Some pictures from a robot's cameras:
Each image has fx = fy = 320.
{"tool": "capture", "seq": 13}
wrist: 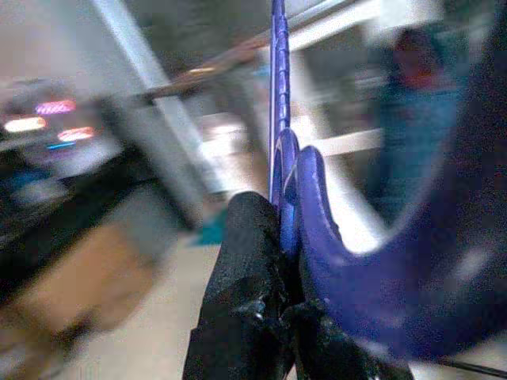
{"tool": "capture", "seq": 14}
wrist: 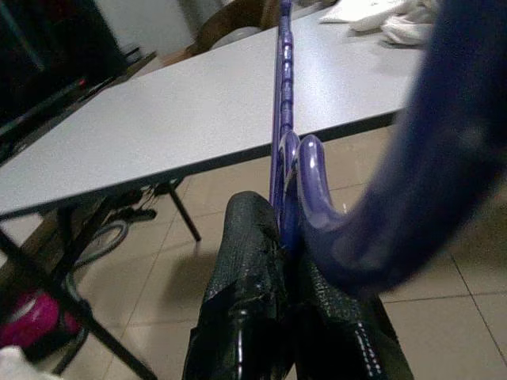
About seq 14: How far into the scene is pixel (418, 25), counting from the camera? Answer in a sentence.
The depth of pixel (418, 25) is 37.9 centimeters.
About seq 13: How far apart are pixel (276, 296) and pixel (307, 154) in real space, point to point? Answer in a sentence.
Measured in 3D, the distance from pixel (276, 296) to pixel (307, 154) is 3.1 centimeters.
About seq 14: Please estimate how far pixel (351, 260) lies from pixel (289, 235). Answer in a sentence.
A straight line from pixel (351, 260) to pixel (289, 235) would be 2.0 centimeters long.
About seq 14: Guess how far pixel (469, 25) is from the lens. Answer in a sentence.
The image puts pixel (469, 25) at a depth of 4.7 centimeters.
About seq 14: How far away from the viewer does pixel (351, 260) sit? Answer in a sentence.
The scene depth at pixel (351, 260) is 6.2 centimeters.
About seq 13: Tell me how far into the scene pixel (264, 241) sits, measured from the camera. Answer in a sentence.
Measured from the camera, pixel (264, 241) is 7.0 centimeters away.
